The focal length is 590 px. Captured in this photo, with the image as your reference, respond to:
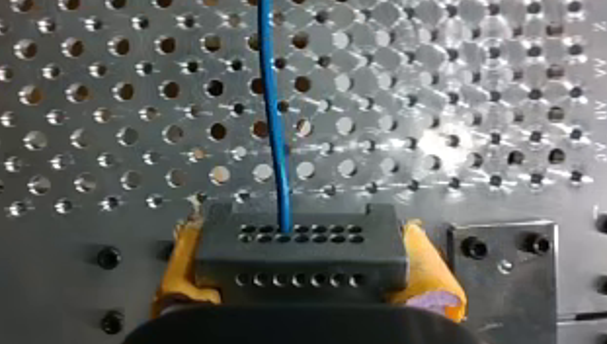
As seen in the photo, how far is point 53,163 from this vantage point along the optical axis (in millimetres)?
261

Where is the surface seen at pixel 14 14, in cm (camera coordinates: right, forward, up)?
(-12.5, 25.3, 6.8)

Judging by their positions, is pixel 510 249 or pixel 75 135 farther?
pixel 510 249

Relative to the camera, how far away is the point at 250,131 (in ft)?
0.882

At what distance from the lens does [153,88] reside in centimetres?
26.2

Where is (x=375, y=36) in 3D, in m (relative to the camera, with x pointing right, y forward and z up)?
(0.033, 0.270, 0.062)

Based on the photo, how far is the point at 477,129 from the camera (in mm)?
280

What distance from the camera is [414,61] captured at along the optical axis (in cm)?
27.3

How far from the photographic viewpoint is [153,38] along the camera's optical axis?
10.23 inches

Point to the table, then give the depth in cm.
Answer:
[22,59], 25.5 cm

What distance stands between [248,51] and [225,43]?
1.1 cm

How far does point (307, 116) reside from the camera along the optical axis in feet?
0.888

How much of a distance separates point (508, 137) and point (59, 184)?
209mm

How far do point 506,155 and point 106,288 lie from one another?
19.7 cm

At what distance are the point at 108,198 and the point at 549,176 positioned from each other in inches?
8.19

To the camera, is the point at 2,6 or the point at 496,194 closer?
the point at 2,6

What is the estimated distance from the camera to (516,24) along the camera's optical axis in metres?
0.277
